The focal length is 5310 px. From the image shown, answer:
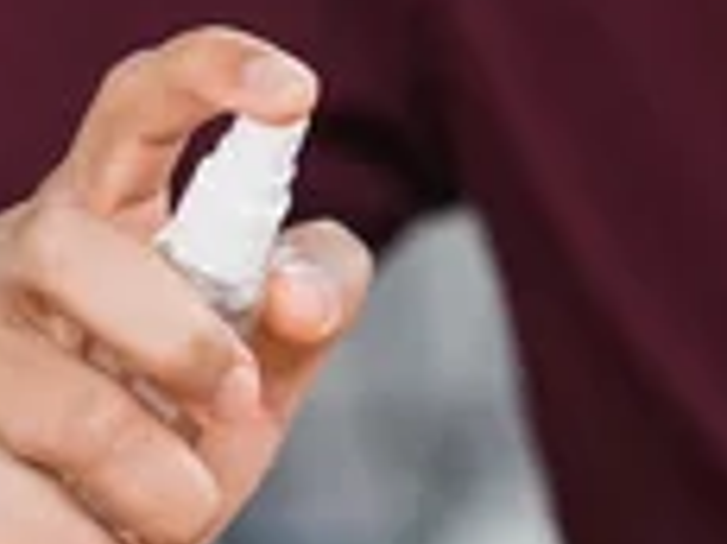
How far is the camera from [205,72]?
3.13ft

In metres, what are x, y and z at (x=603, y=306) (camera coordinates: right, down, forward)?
(0.06, 0.01, 1.40)

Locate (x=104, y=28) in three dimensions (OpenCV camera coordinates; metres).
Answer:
(-0.07, -0.06, 1.41)

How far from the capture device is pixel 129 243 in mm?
971

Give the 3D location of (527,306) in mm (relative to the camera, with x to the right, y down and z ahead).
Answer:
(45, 9, 1442)

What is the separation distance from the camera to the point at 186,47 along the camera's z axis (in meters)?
0.96

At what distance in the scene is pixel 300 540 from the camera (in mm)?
2495

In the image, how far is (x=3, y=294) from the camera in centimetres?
100

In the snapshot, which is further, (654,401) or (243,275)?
(654,401)

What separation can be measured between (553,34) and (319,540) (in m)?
1.09

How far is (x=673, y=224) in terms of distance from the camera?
4.54 ft

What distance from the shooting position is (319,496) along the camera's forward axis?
8.08 ft

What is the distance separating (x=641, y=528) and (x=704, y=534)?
3 centimetres

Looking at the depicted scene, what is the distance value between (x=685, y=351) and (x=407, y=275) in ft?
2.81

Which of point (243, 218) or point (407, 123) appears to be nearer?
point (243, 218)

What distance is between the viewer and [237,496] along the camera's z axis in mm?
1009

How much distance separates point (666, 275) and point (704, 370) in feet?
0.09

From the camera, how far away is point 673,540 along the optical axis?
1.39 metres

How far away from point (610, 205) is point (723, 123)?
41 millimetres

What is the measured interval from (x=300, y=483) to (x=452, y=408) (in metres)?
0.15

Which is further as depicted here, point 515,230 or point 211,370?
point 515,230
